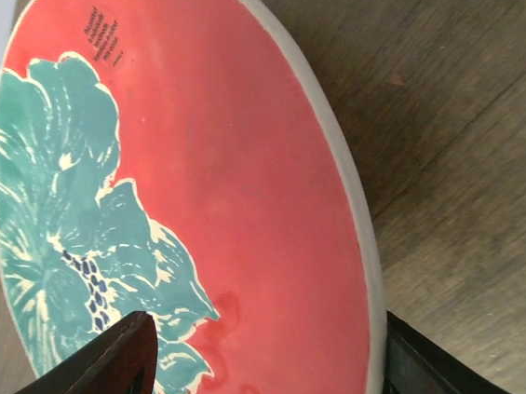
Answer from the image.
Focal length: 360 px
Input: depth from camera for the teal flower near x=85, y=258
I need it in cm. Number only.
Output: 17.6
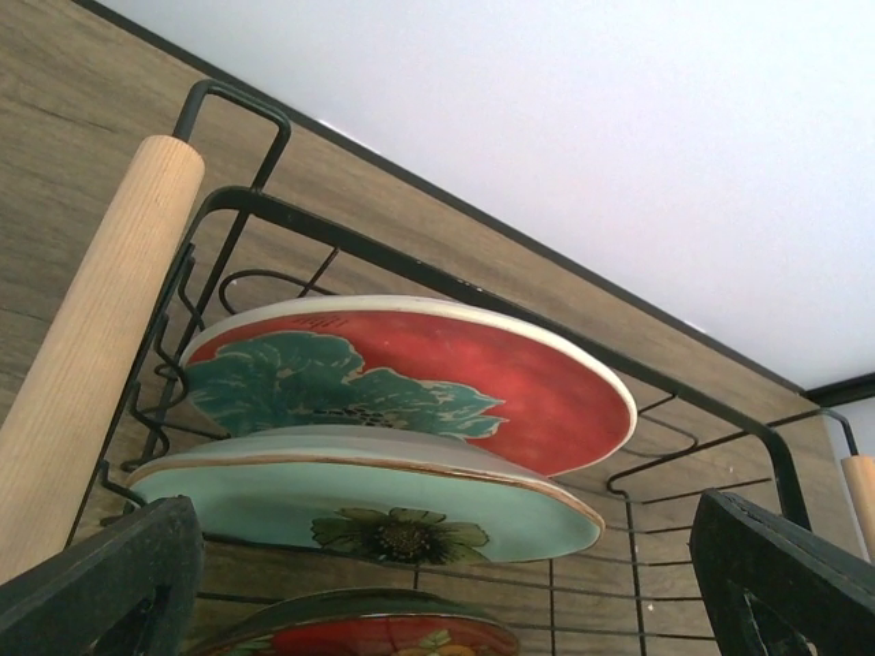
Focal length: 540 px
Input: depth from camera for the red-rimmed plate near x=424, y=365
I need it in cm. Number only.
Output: 24.7
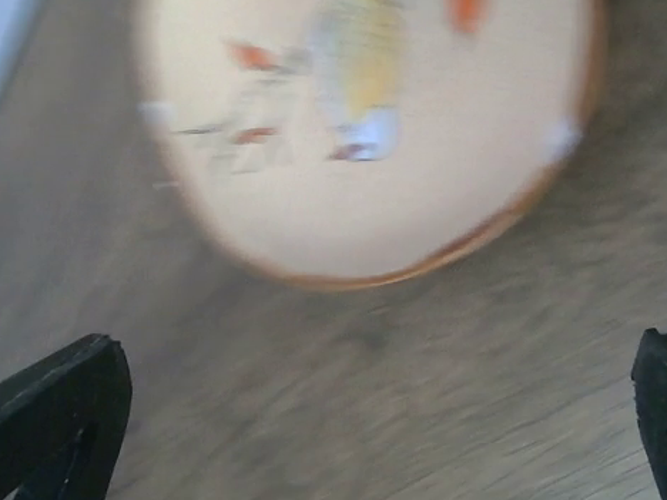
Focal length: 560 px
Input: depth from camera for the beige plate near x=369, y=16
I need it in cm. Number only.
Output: 20.2
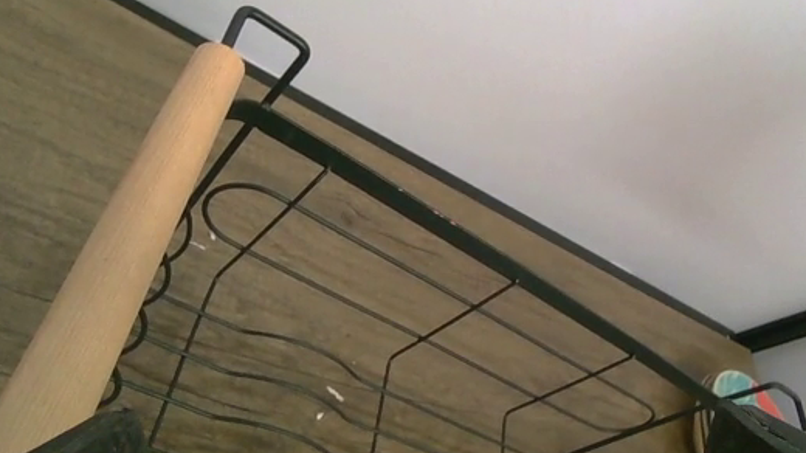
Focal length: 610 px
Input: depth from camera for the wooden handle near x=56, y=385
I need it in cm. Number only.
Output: 12.9
